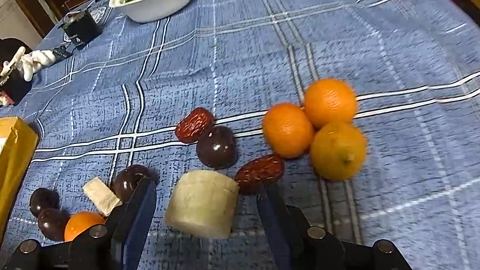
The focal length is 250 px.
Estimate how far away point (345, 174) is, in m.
0.114
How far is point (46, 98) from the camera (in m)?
0.315
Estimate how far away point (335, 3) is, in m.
0.230
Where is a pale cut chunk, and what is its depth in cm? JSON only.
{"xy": [202, 203], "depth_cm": 11.6}
